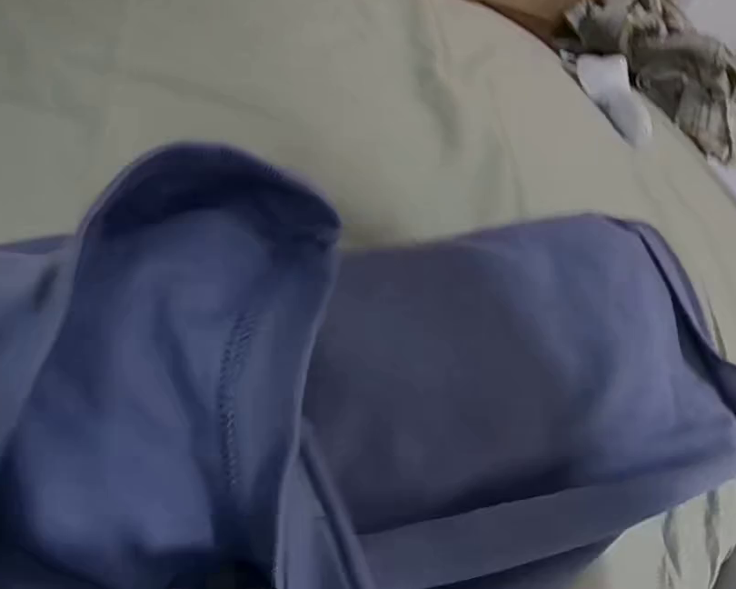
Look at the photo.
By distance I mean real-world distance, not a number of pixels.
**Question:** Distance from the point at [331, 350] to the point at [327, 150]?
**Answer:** About 5.1in.

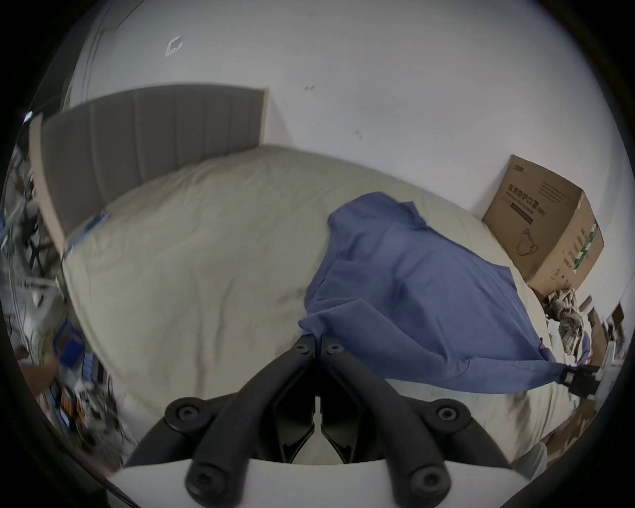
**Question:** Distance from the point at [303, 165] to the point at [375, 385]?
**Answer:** About 31.8in.

